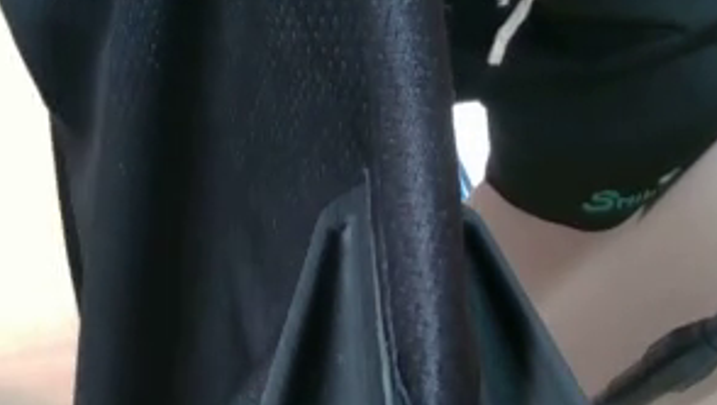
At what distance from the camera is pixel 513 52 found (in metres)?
0.636

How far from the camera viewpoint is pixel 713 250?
0.775m

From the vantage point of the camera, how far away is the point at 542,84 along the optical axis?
0.660m

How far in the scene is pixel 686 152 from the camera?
2.343ft

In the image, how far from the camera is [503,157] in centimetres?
74.7

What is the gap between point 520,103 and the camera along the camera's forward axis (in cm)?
68.4

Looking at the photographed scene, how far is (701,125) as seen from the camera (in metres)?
0.685

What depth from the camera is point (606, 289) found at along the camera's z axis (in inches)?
35.85

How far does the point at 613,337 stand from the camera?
3.029 feet

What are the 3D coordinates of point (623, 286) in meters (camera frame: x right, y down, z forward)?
(0.298, 0.095, 0.887)
